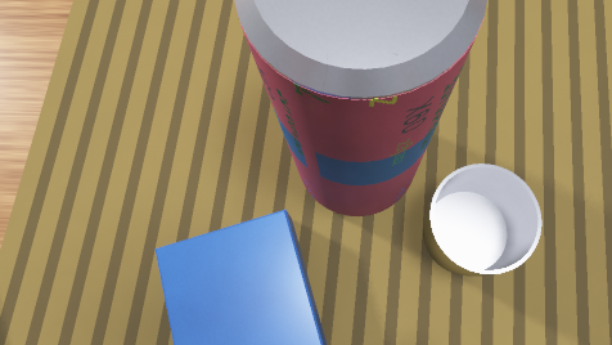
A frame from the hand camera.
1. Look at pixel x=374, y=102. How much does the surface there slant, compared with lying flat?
88°.
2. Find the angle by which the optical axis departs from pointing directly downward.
16°.
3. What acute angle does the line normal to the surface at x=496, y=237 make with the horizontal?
90°.
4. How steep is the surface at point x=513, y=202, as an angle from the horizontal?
87°.
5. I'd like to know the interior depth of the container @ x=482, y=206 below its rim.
3.3 cm.
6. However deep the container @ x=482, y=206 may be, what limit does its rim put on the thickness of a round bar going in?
3.8 cm.
